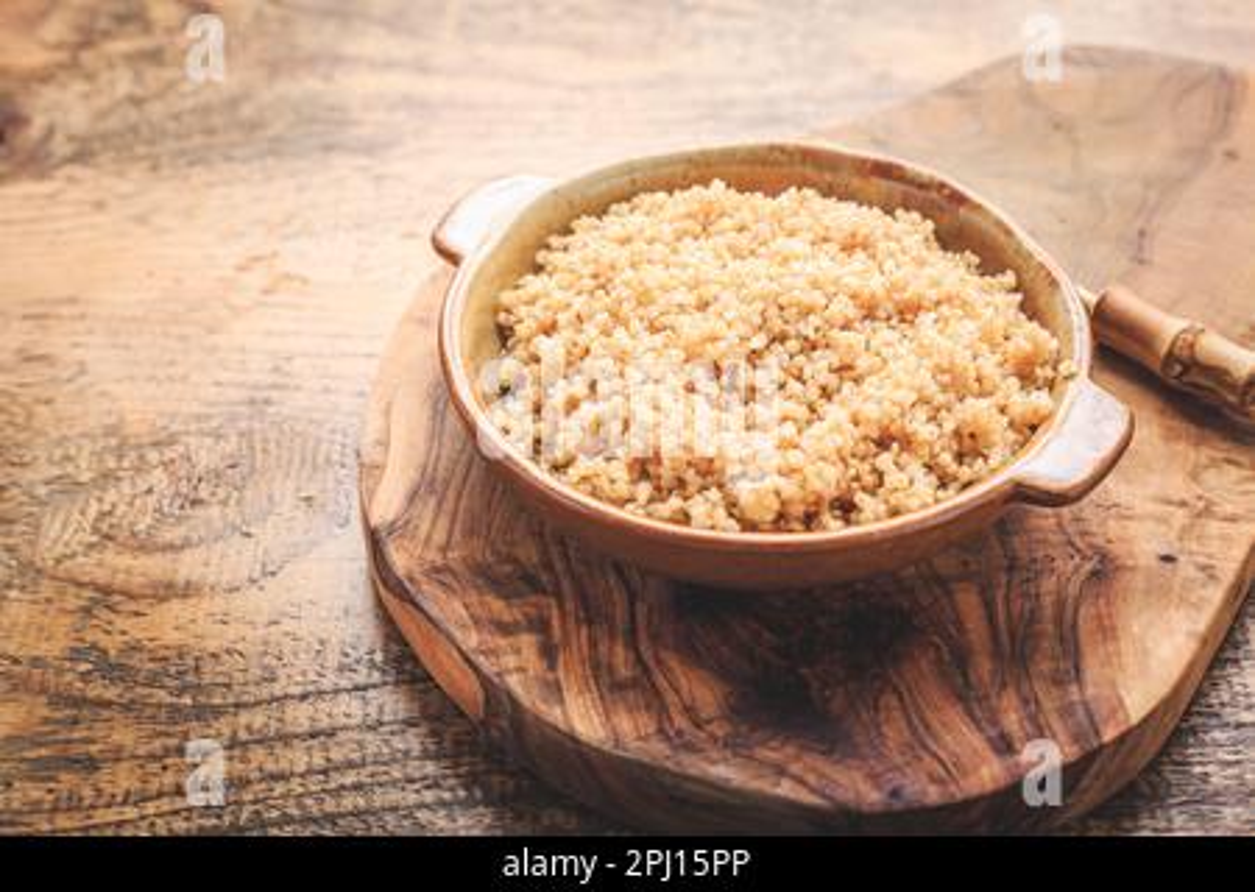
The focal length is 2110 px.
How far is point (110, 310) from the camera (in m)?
0.660
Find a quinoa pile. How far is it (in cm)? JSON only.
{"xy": [765, 360], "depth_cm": 53.8}
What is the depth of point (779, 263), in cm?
56.6
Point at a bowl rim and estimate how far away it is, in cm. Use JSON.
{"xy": [746, 536], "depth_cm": 49.3}
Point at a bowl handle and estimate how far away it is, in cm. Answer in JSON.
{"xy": [1077, 450], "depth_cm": 51.3}
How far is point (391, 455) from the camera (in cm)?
57.3
